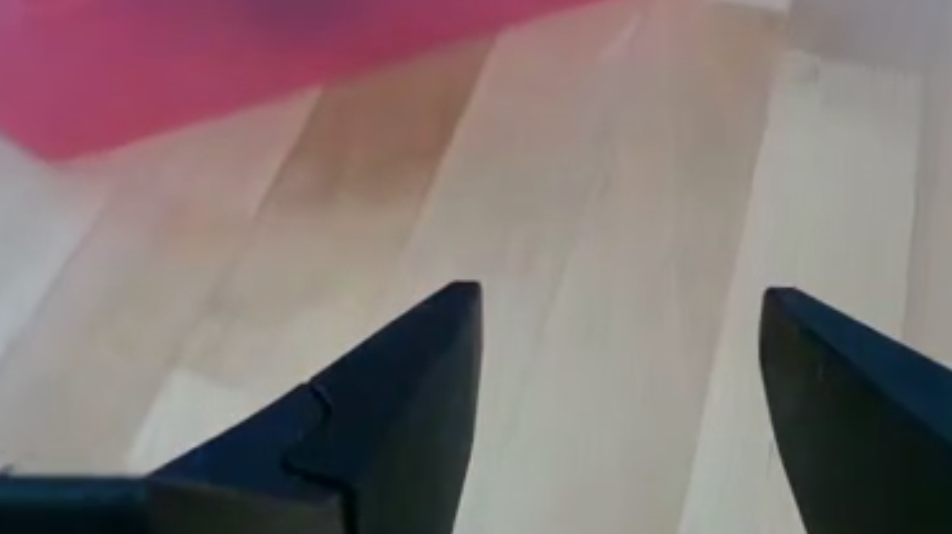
Is the gap between the fingertips and the red tray @ (357, 1) smaller than 26 cm?
Answer:
yes
